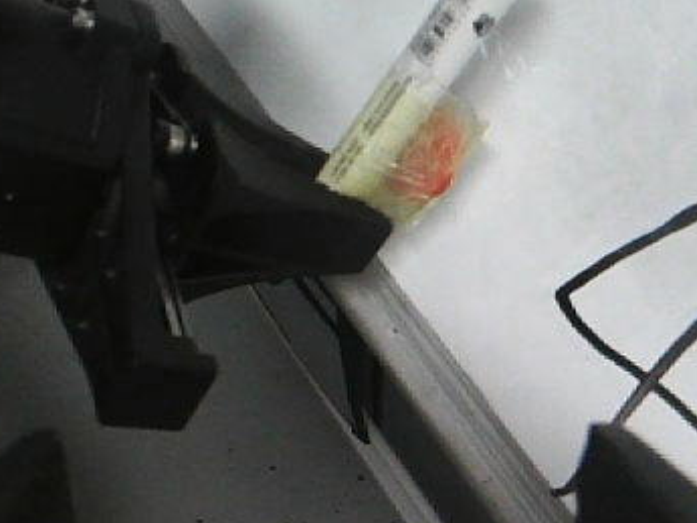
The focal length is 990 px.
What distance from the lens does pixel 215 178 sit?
232 mm

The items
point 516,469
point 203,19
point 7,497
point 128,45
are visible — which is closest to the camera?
point 7,497

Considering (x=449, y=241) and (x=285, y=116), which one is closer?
(x=449, y=241)

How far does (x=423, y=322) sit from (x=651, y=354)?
0.230 feet

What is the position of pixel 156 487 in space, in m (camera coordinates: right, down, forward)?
(-0.239, 0.281, 1.239)

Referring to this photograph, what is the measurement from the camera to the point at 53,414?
50.91 inches

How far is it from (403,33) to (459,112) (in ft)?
0.170

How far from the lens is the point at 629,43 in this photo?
0.859 ft

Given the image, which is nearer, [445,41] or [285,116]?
[445,41]

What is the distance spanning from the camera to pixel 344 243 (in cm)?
27.3

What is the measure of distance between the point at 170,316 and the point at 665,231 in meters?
0.130

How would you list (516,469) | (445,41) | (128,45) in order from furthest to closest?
(516,469) > (445,41) > (128,45)

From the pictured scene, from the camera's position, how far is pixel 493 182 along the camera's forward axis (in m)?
0.286

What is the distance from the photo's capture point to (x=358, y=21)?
0.317 meters

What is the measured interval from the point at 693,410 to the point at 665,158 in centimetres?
6.4

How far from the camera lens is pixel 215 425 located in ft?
4.134

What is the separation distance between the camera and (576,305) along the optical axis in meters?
0.270

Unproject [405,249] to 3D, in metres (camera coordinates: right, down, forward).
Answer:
(0.017, -0.004, 0.304)

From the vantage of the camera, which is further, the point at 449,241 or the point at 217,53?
the point at 217,53

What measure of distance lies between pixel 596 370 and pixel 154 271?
0.126 meters

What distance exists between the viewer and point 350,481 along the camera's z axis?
120.2 centimetres

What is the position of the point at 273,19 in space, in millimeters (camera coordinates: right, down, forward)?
(-26, -84, 340)

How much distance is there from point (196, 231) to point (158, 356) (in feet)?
0.157
